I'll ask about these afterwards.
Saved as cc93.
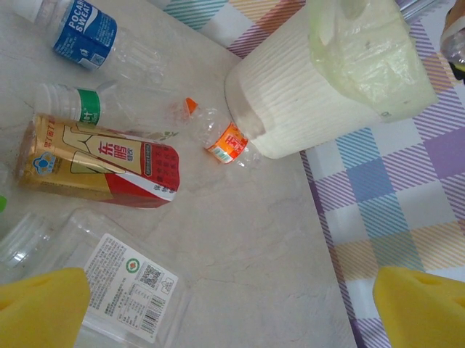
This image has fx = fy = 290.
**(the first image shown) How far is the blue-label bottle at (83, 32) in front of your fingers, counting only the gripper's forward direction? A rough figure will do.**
257 mm

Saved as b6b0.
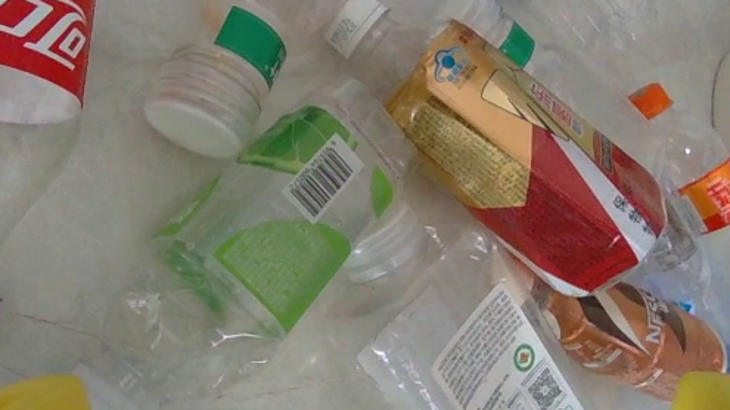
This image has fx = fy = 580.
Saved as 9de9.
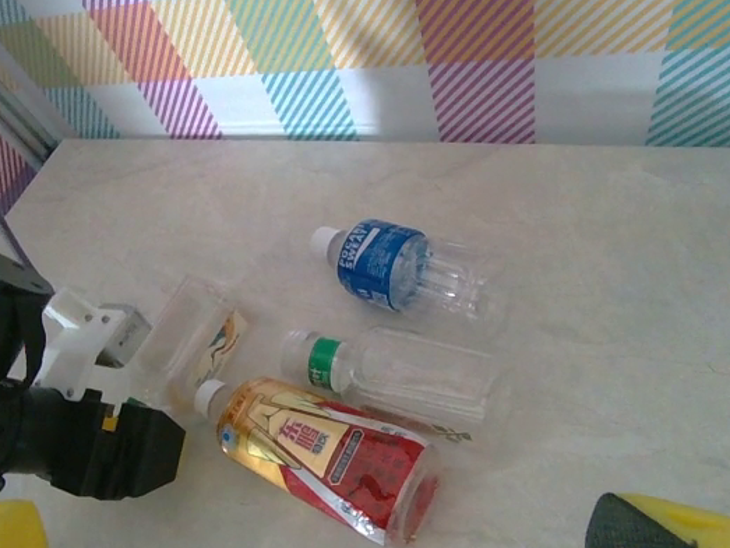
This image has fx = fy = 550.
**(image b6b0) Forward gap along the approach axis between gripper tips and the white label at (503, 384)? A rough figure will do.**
127 mm

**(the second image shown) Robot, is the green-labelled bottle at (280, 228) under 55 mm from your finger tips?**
no

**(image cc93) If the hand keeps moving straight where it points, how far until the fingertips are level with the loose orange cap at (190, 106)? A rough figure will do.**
344 mm

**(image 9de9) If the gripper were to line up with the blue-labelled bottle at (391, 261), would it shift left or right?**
right

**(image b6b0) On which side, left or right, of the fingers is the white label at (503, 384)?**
right

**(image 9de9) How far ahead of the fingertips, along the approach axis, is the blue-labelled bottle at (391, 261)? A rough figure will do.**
303 mm

